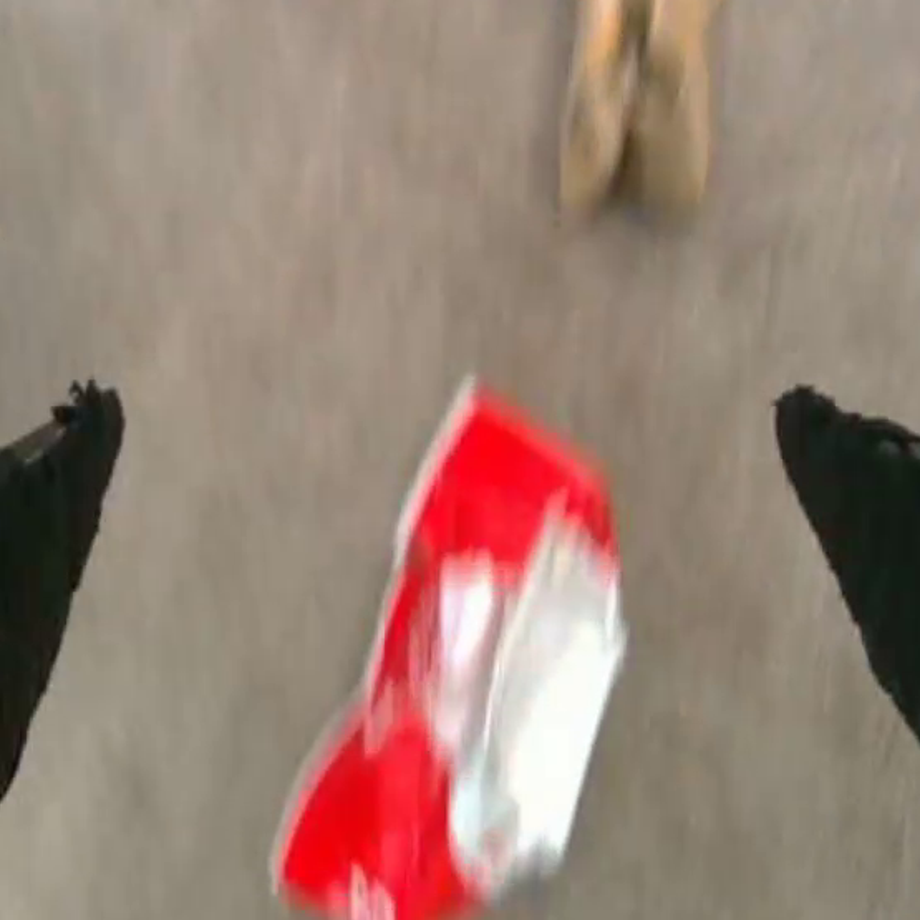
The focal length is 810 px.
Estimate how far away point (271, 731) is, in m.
0.32
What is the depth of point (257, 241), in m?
0.40
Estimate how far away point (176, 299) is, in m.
0.40
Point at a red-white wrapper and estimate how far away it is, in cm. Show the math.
Position in the image: (466, 685)
Endpoints: (372, 643), (597, 731)
Apparent size = sqrt((597 - 372)**2 + (731 - 643)**2) = 242 px
Actual size ~ 9.0 cm
Depth = focal length * actual size / apparent size = 810 * 9.0 / 242 = 30.1 cm
